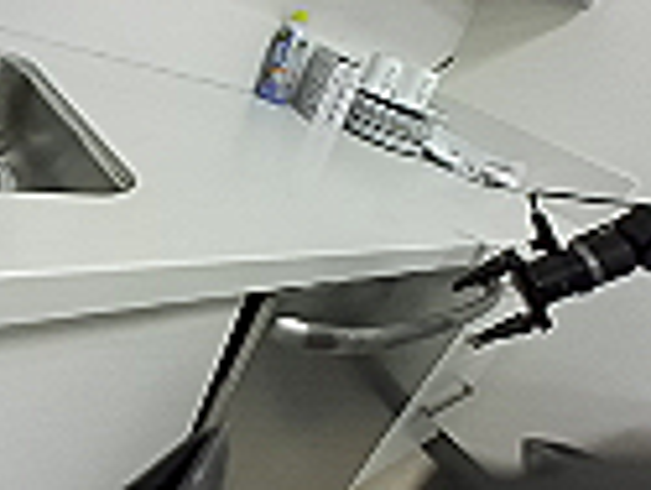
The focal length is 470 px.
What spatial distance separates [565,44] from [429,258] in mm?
1034

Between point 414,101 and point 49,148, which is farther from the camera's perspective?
point 414,101

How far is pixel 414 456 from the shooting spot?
1.559 metres

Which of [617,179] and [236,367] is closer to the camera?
[236,367]

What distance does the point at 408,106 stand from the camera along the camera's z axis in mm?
1162

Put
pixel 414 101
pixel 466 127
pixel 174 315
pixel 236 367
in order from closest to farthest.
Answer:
pixel 174 315 < pixel 236 367 < pixel 414 101 < pixel 466 127

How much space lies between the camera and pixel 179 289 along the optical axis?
1.197ft

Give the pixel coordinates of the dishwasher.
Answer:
(335,409)

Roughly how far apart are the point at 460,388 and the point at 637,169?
2.376 ft

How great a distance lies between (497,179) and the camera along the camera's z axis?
1284 mm

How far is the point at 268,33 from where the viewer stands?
1063 millimetres

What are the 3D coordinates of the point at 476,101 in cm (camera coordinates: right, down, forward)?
(46.1, -44.1, 148.4)

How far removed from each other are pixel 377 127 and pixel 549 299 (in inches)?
23.92

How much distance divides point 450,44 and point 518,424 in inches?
46.02

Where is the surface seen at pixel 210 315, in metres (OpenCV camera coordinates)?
(-0.110, 0.067, 0.445)

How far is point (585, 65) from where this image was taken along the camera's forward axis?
1287 mm

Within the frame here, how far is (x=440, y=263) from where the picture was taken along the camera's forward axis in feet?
2.108

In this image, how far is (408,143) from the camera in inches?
45.20

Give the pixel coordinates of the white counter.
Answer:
[252,195]
